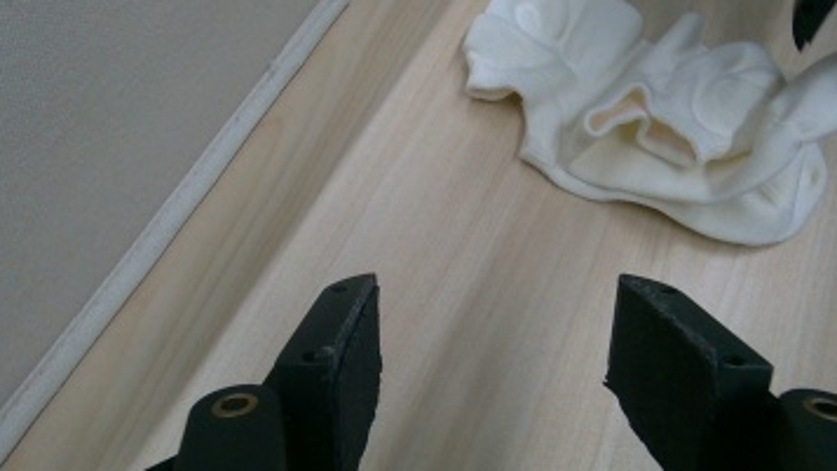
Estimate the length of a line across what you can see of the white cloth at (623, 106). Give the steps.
Real size ≈ 14.3 cm
Edges: (469, 68), (822, 155)
Size in the image = √((822 − 469)² + (155 − 68)²) = 364 px
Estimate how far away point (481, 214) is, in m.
0.187
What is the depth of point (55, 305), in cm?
14.7
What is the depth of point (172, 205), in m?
0.172
